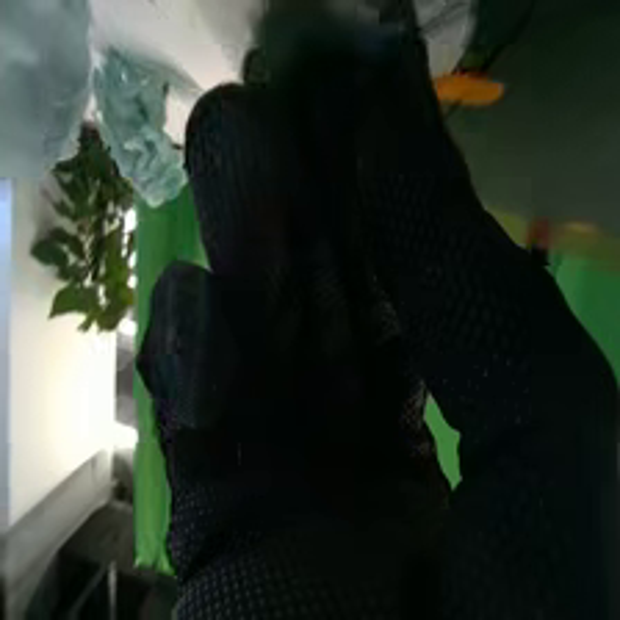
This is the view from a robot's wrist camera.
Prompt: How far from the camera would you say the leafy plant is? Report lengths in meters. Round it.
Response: 2.5

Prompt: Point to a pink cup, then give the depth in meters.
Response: No pink cup in view

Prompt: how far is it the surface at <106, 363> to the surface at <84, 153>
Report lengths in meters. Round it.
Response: 1.2

